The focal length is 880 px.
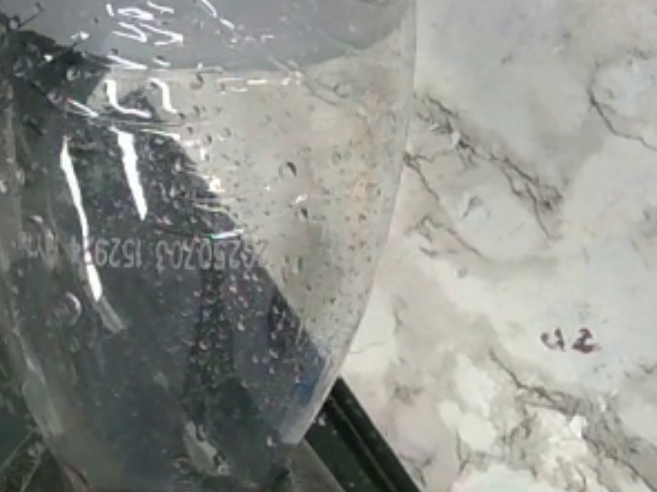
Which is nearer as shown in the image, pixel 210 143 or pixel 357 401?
pixel 210 143

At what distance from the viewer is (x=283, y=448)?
119 mm

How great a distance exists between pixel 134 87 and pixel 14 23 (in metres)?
0.019

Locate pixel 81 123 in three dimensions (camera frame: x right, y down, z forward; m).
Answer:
(-0.030, -0.015, 0.105)

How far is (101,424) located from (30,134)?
0.038 m

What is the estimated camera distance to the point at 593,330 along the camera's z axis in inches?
14.04

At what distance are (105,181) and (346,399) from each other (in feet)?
0.973

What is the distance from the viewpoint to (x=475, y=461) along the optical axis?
37.6 centimetres

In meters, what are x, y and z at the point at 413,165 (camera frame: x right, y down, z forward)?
(0.034, -0.032, 0.370)

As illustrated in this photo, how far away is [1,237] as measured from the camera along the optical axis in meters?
0.112

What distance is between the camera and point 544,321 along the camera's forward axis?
362 mm

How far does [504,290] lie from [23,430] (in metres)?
0.258

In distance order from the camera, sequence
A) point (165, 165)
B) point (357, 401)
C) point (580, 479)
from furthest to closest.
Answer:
point (357, 401), point (580, 479), point (165, 165)

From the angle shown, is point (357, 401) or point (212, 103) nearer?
point (212, 103)

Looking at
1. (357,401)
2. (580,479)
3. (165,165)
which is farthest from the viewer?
(357,401)

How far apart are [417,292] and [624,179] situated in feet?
0.295

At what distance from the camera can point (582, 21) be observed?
1.134 feet

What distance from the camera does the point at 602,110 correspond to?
347 mm

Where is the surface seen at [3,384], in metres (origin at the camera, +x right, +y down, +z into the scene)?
(-0.172, 0.073, 0.442)

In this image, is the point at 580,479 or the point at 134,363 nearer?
the point at 134,363

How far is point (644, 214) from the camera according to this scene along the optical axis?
347 millimetres

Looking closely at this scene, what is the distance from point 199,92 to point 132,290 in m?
0.025

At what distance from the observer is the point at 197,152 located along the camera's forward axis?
0.106 m
